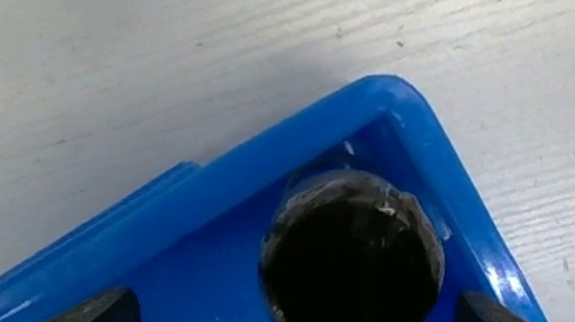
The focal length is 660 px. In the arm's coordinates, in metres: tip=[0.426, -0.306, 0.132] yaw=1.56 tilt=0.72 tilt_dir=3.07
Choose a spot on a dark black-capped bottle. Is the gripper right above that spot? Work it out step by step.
Dark black-capped bottle: at (351, 262)
Spot straight below the gripper: (293, 303)
Error right in the picture ≈ 0.013 m
Error up in the picture ≈ 0.011 m
Picture right, in the arm's axes = (cos(yaw), sin(yaw)) = (cos(1.56), sin(1.56)) = (0.011, 1.000)
Picture up, in the arm's axes = (-sin(yaw), cos(yaw)) = (-1.000, 0.011)
Move = error right × picture right + error up × picture up = 0.013 × (0.011, 1.000) + 0.011 × (-1.000, 0.011) = (-0.011, 0.013) m
Goal = tip + move = (0.426, -0.306) + (-0.011, 0.013) = (0.415, -0.293) m
Distance to move = √((-0.011)² + 0.013²) = 0.017 m
Lined up (within 0.02 m)? 0.017 < 0.02, so yes
